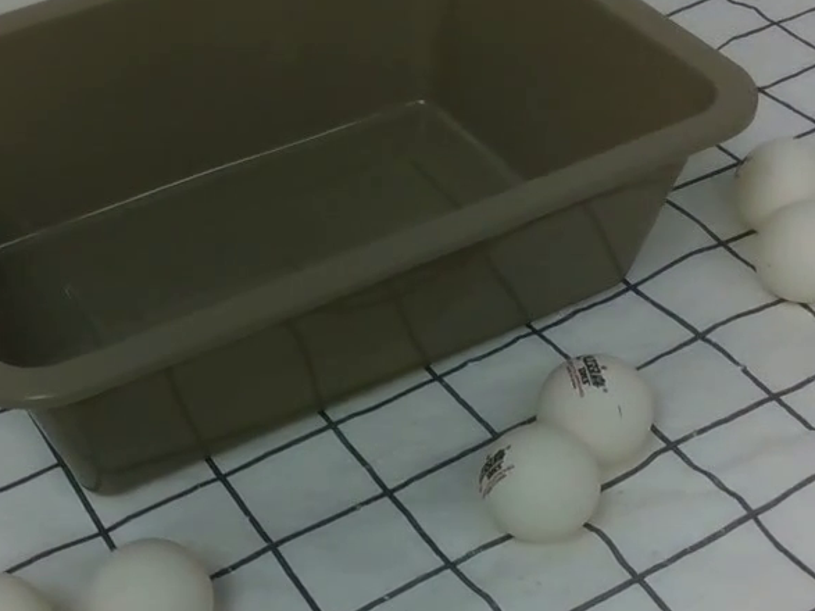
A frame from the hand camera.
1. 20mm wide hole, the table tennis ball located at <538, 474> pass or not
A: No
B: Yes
A
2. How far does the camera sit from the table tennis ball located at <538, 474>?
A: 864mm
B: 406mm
B
